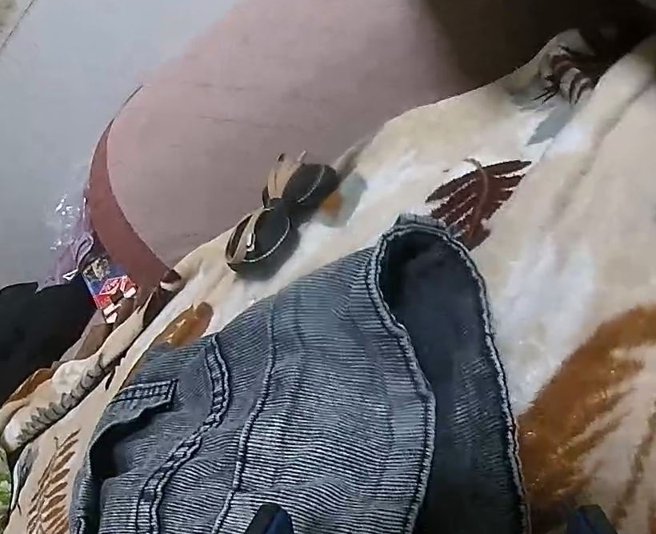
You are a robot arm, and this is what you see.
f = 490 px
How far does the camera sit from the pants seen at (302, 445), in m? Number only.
0.15

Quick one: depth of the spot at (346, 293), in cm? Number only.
17

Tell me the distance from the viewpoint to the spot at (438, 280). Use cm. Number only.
15

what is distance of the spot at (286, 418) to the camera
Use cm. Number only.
16

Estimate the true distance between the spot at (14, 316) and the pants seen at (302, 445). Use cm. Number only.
66

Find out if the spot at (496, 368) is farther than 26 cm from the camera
nope

